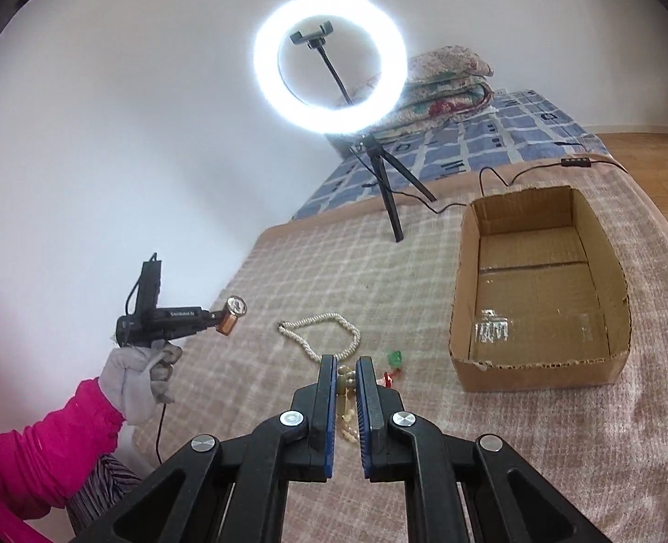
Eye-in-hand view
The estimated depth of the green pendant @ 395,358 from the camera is 32.0 centimeters.
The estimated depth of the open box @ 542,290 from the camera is 26.6 centimeters.
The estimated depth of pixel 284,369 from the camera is 40.3 centimeters.
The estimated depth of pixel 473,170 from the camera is 60.6 centimeters.
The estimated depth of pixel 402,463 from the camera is 5.9 centimeters.
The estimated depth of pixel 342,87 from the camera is 41.5 centimeters.
